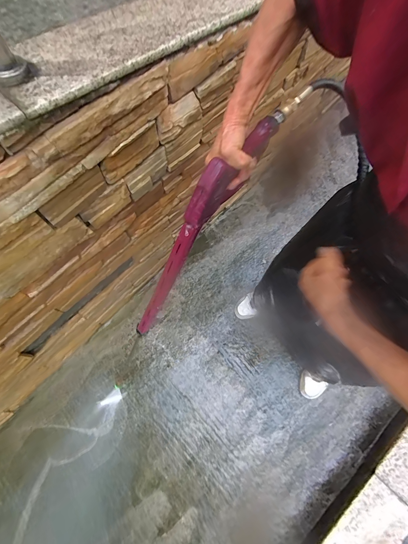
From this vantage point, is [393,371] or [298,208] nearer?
[393,371]

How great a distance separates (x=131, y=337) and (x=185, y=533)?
766mm

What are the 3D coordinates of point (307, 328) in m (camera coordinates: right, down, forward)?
(0.310, 0.170, 0.798)

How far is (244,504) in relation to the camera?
97.4 centimetres

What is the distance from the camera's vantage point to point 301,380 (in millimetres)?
1087

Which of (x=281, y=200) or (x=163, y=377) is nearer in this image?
(x=163, y=377)

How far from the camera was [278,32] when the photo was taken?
0.363 m

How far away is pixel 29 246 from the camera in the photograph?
0.564m

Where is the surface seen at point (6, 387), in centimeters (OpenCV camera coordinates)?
(-68.9, 40.2, 92.9)

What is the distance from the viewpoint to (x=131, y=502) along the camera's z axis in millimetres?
1043

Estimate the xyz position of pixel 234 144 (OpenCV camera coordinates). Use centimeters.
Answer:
(4.9, -20.4, 42.4)

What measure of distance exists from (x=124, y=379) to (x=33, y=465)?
0.504m

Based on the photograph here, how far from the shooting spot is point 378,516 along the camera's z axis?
2.915 ft

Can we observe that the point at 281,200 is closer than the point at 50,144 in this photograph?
No

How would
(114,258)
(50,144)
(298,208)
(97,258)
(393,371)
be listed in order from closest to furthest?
(393,371)
(50,144)
(97,258)
(114,258)
(298,208)

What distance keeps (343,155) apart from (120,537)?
78.69 inches

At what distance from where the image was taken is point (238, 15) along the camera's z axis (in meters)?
0.568

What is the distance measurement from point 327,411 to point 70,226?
3.774ft

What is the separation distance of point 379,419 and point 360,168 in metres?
1.034

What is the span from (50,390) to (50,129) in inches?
44.09

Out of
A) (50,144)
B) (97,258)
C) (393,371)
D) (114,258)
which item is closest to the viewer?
(393,371)

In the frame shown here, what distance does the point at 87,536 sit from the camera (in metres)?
1.015

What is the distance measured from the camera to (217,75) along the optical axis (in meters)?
0.640
